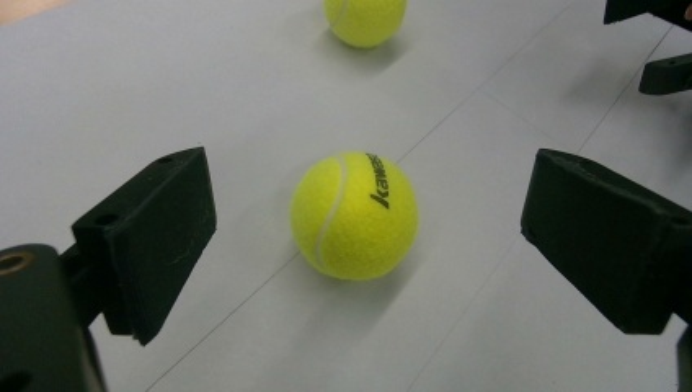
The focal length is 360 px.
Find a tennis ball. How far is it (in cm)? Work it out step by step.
Pixel: (354, 209)
Endpoints: (354, 152), (354, 280)
Size in pixels = 280 - 152 = 128 px
Actual size ≈ 6.1 cm
Distance = focal length × actual size / size in pixels = 360 × 6.1 / 128 = 17.2 cm
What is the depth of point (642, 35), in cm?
36.5
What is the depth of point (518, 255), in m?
0.223
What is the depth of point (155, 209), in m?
0.071
